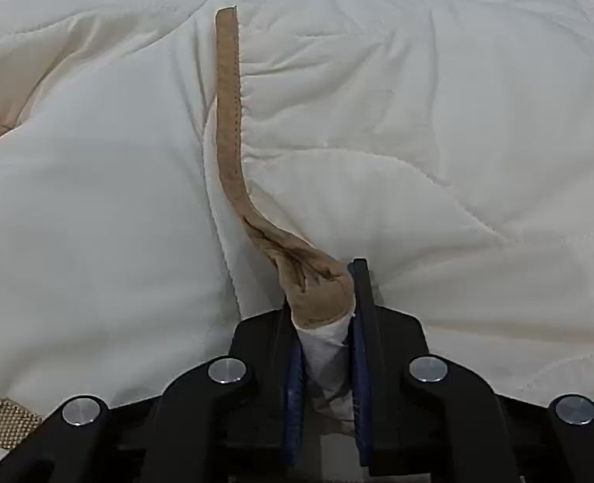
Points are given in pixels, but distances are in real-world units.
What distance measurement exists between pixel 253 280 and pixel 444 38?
92 millimetres

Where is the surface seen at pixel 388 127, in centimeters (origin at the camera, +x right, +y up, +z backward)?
(2.5, 3.1, -12.6)

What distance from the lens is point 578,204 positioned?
12.1 cm

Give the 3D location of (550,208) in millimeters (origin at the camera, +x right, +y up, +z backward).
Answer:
(70, 7, -121)

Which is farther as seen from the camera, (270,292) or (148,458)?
(270,292)

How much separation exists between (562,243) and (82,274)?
0.124m

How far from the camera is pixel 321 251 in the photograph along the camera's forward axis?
11.1cm

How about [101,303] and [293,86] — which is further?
[293,86]

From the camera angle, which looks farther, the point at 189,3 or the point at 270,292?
the point at 189,3

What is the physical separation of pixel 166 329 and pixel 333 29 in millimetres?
97

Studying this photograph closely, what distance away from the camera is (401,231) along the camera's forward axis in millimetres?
119

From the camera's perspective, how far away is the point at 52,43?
5.16 inches

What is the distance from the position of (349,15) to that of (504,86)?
5.3 cm

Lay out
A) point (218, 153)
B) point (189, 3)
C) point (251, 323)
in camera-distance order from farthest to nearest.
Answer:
point (189, 3)
point (218, 153)
point (251, 323)

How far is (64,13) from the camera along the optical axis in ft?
0.444

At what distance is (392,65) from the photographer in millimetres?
129

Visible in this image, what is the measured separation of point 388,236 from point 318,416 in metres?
0.047

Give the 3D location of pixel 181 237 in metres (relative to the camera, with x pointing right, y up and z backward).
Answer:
(-0.028, 0.000, -0.114)

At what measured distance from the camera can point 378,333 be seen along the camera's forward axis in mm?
93

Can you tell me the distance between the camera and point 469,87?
12.7 centimetres

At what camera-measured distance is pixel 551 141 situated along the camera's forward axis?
0.123m

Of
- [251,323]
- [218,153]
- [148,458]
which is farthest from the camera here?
[218,153]

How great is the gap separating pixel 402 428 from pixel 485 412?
13 mm
